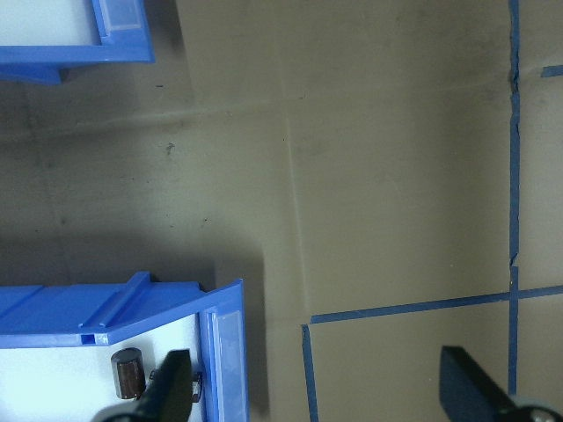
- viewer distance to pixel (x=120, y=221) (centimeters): 43.2
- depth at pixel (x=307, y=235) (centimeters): 43.9
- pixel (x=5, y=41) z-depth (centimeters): 37.9
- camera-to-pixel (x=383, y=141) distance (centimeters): 41.9
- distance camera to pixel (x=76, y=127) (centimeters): 41.0
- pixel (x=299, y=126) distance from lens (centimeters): 41.4
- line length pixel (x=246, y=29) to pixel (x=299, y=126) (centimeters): 10.6
